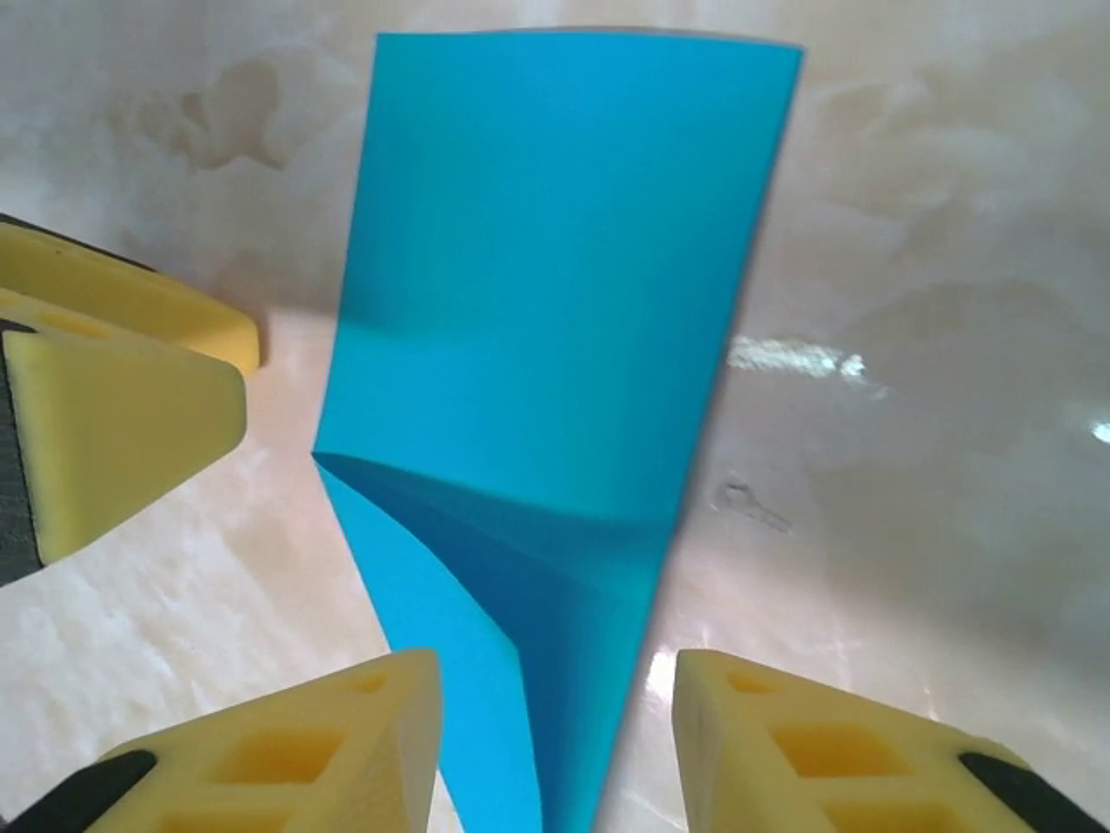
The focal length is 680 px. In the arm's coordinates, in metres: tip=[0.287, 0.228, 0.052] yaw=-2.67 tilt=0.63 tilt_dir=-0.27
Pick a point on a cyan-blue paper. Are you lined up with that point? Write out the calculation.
Cyan-blue paper: pixel (561, 183)
Spot straight below the gripper: (663, 598)
Offset right in the picture: about -0.019 m
Offset up in the picture: about 0.081 m
Picture right, in the arm's axes = (cos(yaw), sin(yaw)) = (cos(-2.67), sin(-2.67)) = (-0.891, -0.454)
Picture up, in the arm's axes = (-sin(yaw), cos(yaw)) = (0.454, -0.891)
Move = offset right * picture right + offset up * picture up = -0.019 * (-0.891, -0.454) + 0.081 * (0.454, -0.891) = (0.054, -0.064) m
New position = tip + move = (0.287, 0.228) + (0.054, -0.064) = (0.341, 0.164) m
Length of the move = sqrt(0.054^2 + (-0.064)^2) = 0.084 m
Lined up (within 0.02 m)? 0.084 >= 0.02, so no
